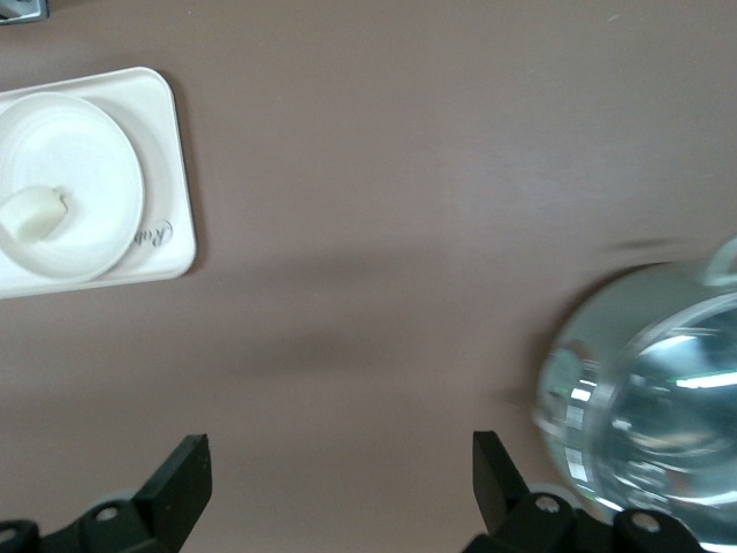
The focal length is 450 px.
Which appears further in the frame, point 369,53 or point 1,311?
point 1,311

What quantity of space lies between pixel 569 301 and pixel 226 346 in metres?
0.363

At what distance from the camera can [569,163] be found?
421 millimetres

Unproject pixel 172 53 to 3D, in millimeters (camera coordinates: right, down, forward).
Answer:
(-207, -233, 458)

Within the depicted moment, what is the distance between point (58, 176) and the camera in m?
0.485

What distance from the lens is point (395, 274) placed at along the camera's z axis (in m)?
0.457

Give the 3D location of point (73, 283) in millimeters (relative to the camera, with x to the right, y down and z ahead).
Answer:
(-342, 6, 507)

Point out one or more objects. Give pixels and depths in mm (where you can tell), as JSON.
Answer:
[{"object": "bun", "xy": [31, 213], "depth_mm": 482}, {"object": "plate", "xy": [82, 174], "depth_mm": 483}, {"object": "glass-lidded pot", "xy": [656, 404]}]

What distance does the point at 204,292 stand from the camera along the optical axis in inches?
19.20

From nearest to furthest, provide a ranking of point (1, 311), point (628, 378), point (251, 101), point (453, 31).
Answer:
point (628, 378)
point (453, 31)
point (251, 101)
point (1, 311)

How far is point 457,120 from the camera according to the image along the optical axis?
1.411 feet

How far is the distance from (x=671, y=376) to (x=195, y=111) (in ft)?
1.723

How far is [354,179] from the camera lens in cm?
45.0

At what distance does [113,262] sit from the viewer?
0.487 m

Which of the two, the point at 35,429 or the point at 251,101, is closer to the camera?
the point at 251,101

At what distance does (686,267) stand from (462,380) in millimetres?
225

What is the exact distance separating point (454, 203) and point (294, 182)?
0.164m

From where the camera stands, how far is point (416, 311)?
1.506ft
